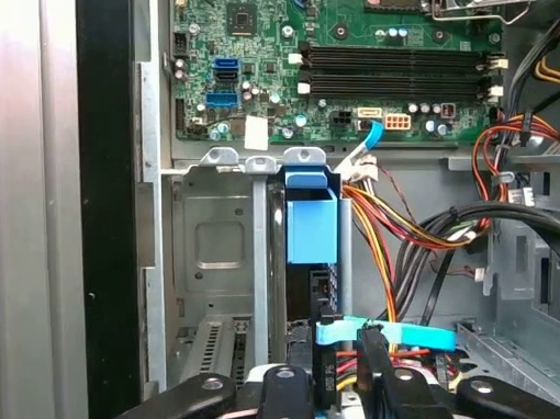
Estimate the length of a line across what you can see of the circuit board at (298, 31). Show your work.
True span ≈ 24.3 cm
Endpoints: (174, 31), (500, 31)
Span in pixels = 500 - 174 = 326 px
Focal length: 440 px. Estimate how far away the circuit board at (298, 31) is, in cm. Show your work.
Depth = focal length · true span / span in pixels = 440 · 24.3 / 326 = 32.8 cm
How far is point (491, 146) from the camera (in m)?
0.343
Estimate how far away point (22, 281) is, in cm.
31.9
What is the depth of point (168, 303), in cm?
28.7
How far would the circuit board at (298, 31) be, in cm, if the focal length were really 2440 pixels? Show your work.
Depth = focal length · true span / span in pixels = 2440 · 24.3 / 326 = 181.9 cm
